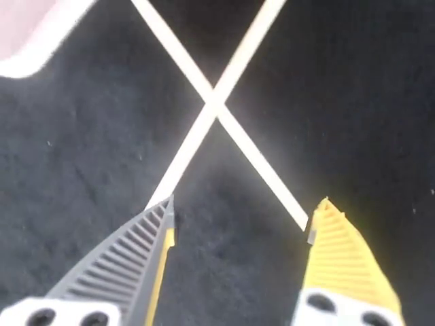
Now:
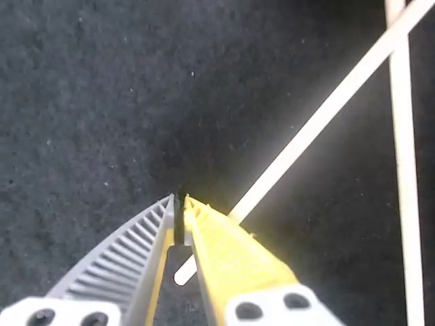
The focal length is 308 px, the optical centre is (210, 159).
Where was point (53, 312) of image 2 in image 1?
on the gripper
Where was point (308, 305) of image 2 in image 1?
on the gripper
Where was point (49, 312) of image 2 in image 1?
on the gripper
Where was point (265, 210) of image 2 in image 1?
hidden
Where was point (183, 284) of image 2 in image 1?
hidden
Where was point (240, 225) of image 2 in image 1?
hidden
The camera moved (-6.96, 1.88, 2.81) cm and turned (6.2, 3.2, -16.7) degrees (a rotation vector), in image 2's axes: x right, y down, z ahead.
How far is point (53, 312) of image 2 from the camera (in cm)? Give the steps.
In image 1: it moves with the camera, so can't triangulate
Depth by eye ≈ 6.9 cm
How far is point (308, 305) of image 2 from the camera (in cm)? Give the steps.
In image 1: it moves with the camera, so can't triangulate
Depth by eye ≈ 7.4 cm
